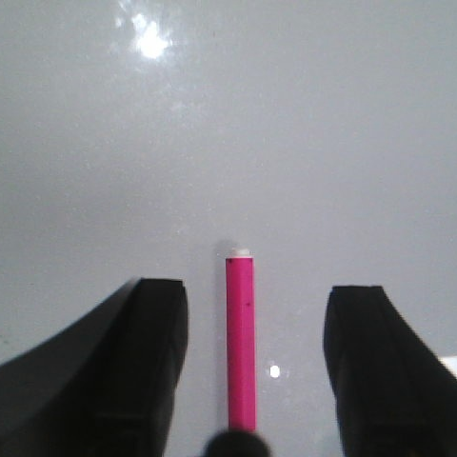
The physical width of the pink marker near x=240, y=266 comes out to 1.5 centimeters.
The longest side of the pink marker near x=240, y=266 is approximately 9.8 centimeters.
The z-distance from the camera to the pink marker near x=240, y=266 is 26.0 centimeters.
